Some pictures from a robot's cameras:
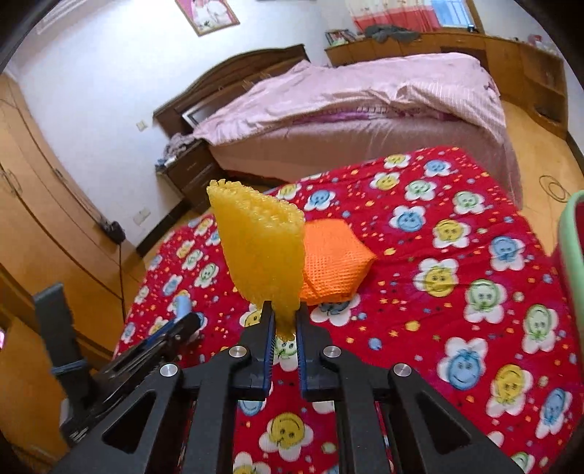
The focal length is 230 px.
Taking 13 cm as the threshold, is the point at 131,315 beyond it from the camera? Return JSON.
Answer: {"answer": true}
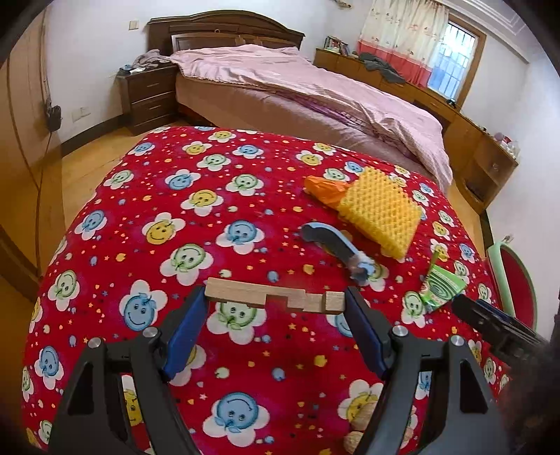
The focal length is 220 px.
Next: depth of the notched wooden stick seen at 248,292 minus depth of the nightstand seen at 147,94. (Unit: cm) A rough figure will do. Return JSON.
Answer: {"answer_cm": -102}
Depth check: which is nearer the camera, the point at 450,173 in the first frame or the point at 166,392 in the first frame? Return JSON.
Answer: {"answer": "point at 166,392 in the first frame"}
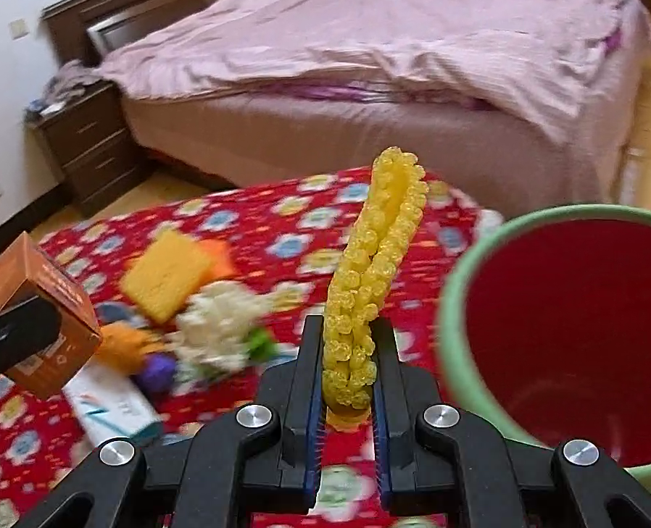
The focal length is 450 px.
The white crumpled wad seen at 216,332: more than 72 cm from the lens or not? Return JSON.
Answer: {"answer": false}
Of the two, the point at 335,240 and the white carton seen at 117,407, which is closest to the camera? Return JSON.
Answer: {"answer": "white carton seen at 117,407"}
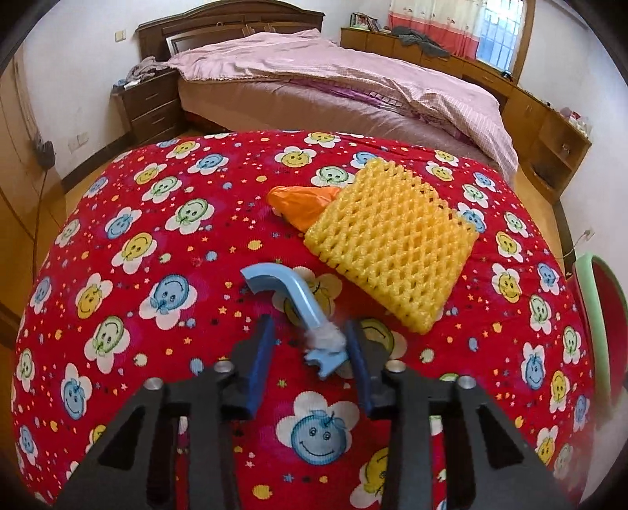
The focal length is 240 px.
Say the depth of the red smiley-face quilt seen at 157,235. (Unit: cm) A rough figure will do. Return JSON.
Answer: {"answer_cm": 16}
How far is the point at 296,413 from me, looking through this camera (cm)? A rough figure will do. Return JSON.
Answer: {"answer_cm": 10}
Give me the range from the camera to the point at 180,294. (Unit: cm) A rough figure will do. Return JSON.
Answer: {"answer_cm": 13}
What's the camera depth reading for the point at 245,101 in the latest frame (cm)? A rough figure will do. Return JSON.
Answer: {"answer_cm": 91}
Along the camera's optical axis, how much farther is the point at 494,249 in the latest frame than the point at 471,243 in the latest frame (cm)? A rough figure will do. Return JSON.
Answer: {"answer_cm": 5}
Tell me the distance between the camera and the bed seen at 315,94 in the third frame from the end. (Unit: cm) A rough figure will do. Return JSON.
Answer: {"answer_cm": 81}
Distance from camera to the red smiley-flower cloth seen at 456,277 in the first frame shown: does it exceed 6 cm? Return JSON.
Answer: {"answer": true}
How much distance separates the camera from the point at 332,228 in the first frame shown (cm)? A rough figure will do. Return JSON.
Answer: {"answer_cm": 21}
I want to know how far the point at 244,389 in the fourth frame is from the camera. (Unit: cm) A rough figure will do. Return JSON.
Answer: {"answer_cm": 7}
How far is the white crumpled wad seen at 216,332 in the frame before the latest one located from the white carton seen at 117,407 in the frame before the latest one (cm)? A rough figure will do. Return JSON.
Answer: {"answer_cm": 9}
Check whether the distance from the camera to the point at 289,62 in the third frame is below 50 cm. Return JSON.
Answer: {"answer": false}
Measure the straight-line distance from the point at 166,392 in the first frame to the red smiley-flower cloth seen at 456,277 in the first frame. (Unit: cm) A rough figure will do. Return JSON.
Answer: {"answer_cm": 19}
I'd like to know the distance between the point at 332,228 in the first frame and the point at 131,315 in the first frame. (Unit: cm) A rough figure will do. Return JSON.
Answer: {"answer_cm": 34}
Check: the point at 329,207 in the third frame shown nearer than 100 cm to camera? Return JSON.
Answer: {"answer": true}
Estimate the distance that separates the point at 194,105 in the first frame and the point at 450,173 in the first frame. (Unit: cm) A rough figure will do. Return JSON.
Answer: {"answer_cm": 217}
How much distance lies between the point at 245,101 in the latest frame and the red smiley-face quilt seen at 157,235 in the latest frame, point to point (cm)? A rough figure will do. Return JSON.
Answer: {"answer_cm": 105}
